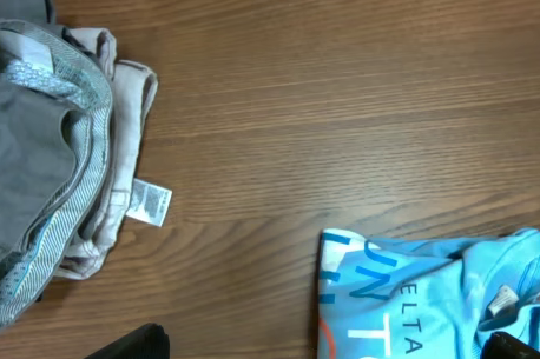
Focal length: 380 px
Question: would the small white tag @ column 150, row 197 be more than 7 cm across
Answer: No.

Question: The small white tag @ column 150, row 197 — depth? I need it in cm.
Answer: ~36.6 cm.

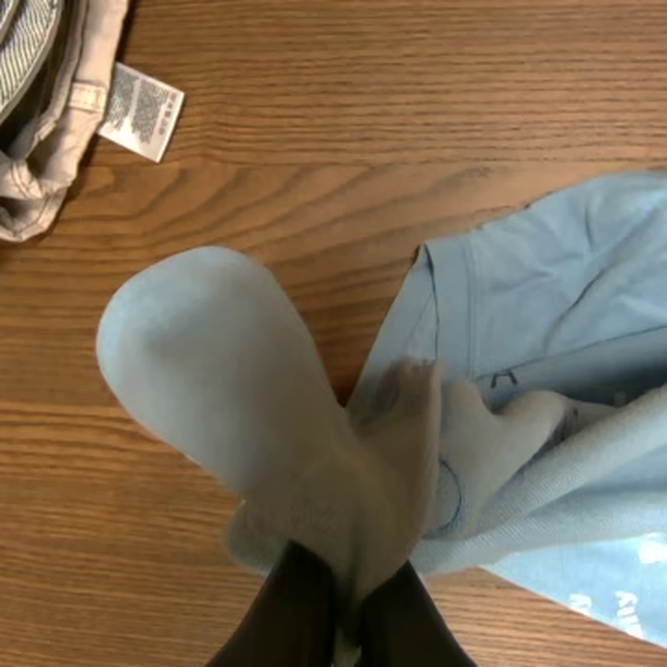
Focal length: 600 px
Question: The small white tag @ column 143, row 100 — depth? I need it in cm.
Answer: ~29.6 cm.

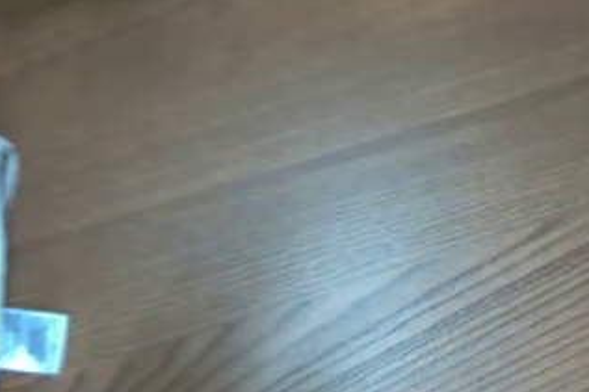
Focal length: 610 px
Question: The small white tag @ column 32, row 346 — depth? I need it in cm.
Answer: ~36.7 cm.

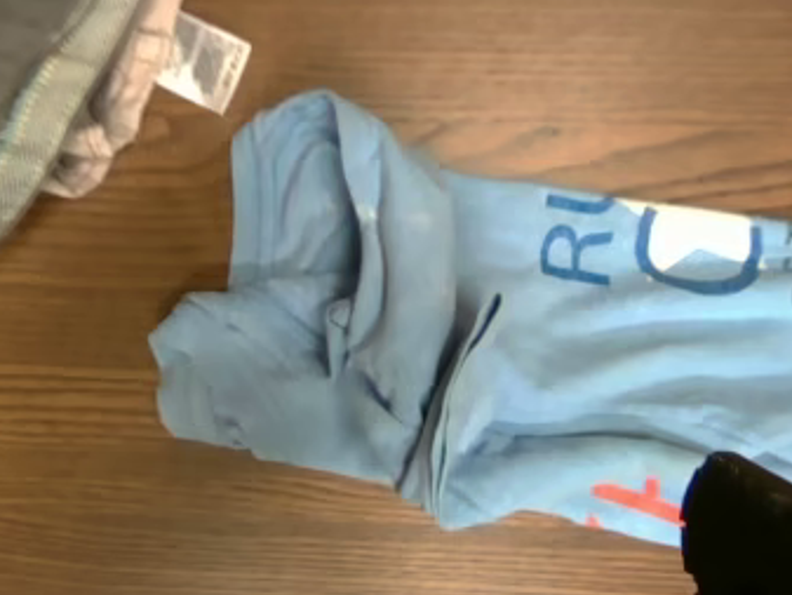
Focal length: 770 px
Question: The small white tag @ column 210, row 52 — depth? I need it in cm.
Answer: ~36.5 cm.

